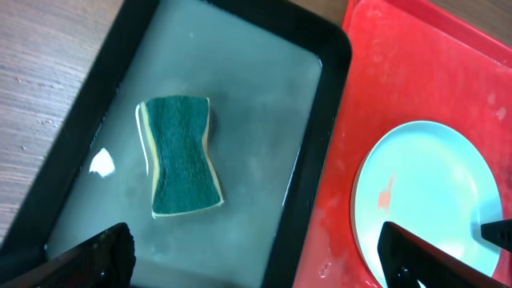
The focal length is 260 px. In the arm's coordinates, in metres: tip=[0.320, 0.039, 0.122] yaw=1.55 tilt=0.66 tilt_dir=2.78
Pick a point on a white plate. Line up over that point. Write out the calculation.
White plate: at (424, 161)
Going straight down, the gripper lands at: (215, 206)
Offset right in the image ≈ 0.230 m
Offset up in the image ≈ 0.047 m
Image right, in the arm's axes = (cos(yaw), sin(yaw)) = (cos(1.55), sin(1.55)) = (0.021, 1.000)
Image up, in the arm's axes = (-sin(yaw), cos(yaw)) = (-1.000, 0.021)
Move = offset right × image right + offset up × image up = 0.230 × (0.021, 1.000) + 0.047 × (-1.000, 0.021) = (-0.042, 0.231) m
New position = tip + move = (0.320, 0.039) + (-0.042, 0.231) = (0.278, 0.270) m
Distance to move = √((-0.042)² + 0.231²) = 0.235 m
Already lined up (within 0.02 m)? 0.235 ≥ 0.02, so no
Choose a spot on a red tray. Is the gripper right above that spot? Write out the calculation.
Red tray: at (430, 72)
Going straight down, the gripper lands at: (215, 206)
Offset right in the image ≈ 0.254 m
Offset up in the image ≈ 0.156 m
Image right, in the arm's axes = (cos(yaw), sin(yaw)) = (cos(1.55), sin(1.55)) = (0.021, 1.000)
Image up, in the arm's axes = (-sin(yaw), cos(yaw)) = (-1.000, 0.021)
Move = offset right × image right + offset up × image up = 0.254 × (0.021, 1.000) + 0.156 × (-1.000, 0.021) = (-0.151, 0.257) m
New position = tip + move = (0.320, 0.039) + (-0.151, 0.257) = (0.169, 0.296) m
Distance to move = √((-0.151)² + 0.257²) = 0.298 m
Lined up (within 0.02 m)? 0.298 ≥ 0.02, so no
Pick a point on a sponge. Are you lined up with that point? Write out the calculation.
Sponge: at (187, 193)
Going straight down, the gripper lands at: (215, 206)
Offset right in the image ≈ -0.024 m
Offset up in the image ≈ 0.011 m
Image right, in the arm's axes = (cos(yaw), sin(yaw)) = (cos(1.55), sin(1.55)) = (0.021, 1.000)
Image up, in the arm's axes = (-sin(yaw), cos(yaw)) = (-1.000, 0.021)
Move = offset right × image right + offset up × image up = -0.024 × (0.021, 1.000) + 0.011 × (-1.000, 0.021) = (-0.012, -0.024) m
New position = tip + move = (0.320, 0.039) + (-0.012, -0.024) = (0.308, 0.015) m
Distance to move = √((-0.012)² + (-0.024)²) = 0.027 m
Lined up (within 0.02 m)? 0.027 ≥ 0.02, so no
